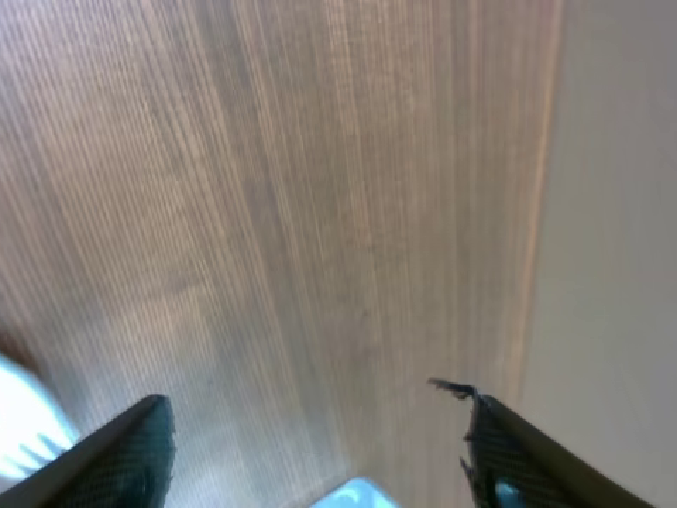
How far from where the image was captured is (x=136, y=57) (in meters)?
0.160

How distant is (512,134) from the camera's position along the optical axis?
32.1cm

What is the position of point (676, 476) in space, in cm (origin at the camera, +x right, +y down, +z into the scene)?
(26.1, 17.2, 35.8)

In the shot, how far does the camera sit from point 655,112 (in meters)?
0.291

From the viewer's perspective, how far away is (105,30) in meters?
0.151

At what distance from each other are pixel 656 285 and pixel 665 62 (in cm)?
14.7

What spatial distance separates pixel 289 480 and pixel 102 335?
0.160m

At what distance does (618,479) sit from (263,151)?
41.5 cm

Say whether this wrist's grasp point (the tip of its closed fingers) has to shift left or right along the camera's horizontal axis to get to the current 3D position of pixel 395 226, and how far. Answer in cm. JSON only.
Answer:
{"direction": "right", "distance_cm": 3.7}

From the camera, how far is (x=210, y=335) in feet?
0.700

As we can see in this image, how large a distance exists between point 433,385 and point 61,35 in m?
0.315

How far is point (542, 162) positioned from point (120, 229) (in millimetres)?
308

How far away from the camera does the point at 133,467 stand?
0.076 meters

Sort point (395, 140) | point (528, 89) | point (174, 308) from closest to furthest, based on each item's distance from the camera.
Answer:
point (174, 308)
point (395, 140)
point (528, 89)

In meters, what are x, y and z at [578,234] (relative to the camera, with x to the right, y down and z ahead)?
(0.185, -0.015, 0.358)

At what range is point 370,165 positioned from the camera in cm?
24.6

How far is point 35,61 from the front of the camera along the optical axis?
0.142 metres

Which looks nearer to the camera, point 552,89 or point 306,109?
point 306,109

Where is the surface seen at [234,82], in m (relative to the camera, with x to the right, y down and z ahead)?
(-0.042, -0.070, 0.186)

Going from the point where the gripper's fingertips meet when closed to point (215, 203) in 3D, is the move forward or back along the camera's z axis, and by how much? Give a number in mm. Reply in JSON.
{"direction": "forward", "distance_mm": 100}

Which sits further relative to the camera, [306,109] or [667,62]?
[667,62]

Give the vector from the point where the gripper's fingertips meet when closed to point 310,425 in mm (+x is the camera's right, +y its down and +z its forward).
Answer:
(-13, 70, 182)

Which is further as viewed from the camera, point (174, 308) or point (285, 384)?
point (285, 384)

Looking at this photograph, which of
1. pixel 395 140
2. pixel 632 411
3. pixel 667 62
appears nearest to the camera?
pixel 395 140

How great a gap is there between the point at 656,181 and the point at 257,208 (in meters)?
0.263

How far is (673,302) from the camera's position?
0.320 m

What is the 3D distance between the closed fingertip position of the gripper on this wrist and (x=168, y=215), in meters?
0.121
